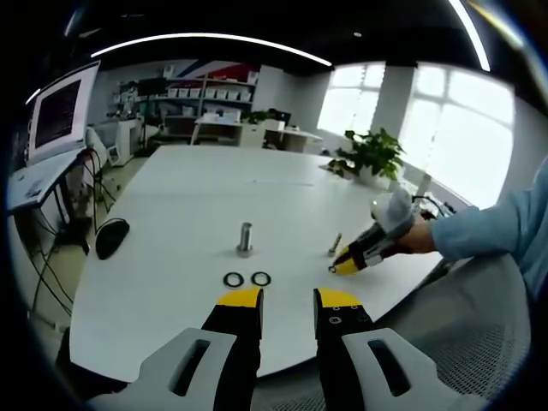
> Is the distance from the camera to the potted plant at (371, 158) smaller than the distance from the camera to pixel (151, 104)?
yes
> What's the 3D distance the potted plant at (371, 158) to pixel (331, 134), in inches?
122.4
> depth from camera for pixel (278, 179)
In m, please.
0.767
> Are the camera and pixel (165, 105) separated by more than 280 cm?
yes
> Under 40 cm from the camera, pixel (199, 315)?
yes
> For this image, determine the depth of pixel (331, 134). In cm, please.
365.1
